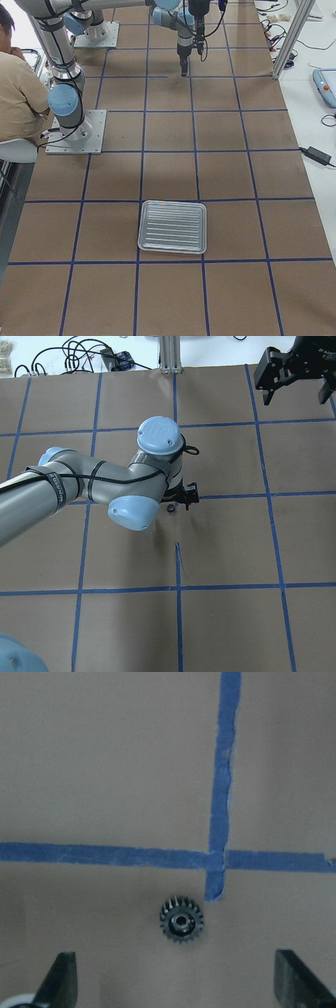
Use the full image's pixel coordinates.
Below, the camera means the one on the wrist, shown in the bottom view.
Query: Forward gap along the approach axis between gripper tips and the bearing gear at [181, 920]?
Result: 0.9 centimetres
